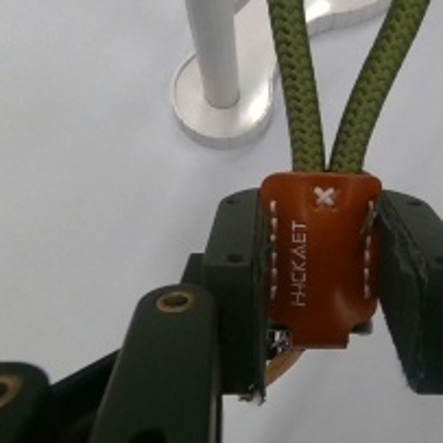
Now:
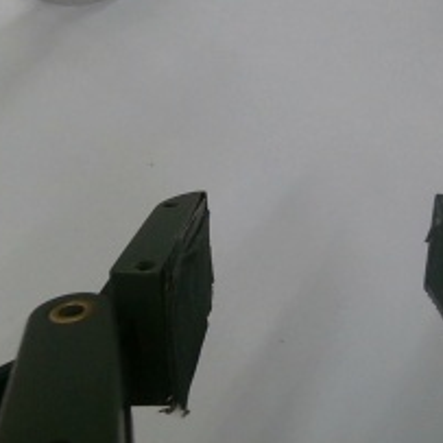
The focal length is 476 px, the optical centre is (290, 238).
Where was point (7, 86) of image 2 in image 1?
[196, 226]
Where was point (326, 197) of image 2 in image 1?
hidden
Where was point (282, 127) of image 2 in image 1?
hidden
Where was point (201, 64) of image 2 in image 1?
hidden
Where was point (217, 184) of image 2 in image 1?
hidden
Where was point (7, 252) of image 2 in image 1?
hidden
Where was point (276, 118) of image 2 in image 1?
hidden
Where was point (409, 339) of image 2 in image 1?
out of view
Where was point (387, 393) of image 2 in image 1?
out of view
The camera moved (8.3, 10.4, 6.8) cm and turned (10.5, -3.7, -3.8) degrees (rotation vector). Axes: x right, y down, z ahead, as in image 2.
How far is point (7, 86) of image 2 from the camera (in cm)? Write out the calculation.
In image 1: (196, 226)
Lens distortion: small
Corrected for the turn = (196, 226) rotated by (-10.5, 3.7, 3.8) degrees = (225, 308)
Disparity in y = 308 - 86 = 222 px
Pixels from centre = 308 - 238 = 70 px
Depth = (focal length * move down - pixels from centre * move ahead) / disparity = (476 * 10.4 - 70 * 6.8) / 222 = (4950.4 - 476) / 222 = 4474.4 / 222 = 20.2 cm
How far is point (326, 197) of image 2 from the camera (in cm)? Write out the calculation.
In image 1: hidden, so can't triangulate
Depth: about 18.6 cm
